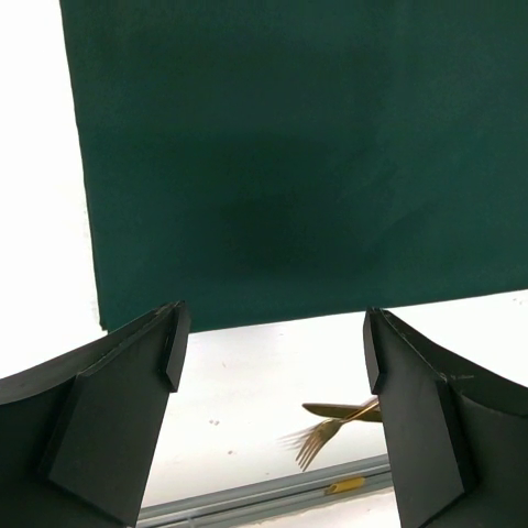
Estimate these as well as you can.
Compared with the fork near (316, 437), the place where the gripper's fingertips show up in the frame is higher.
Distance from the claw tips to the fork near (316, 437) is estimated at 32.4 cm.
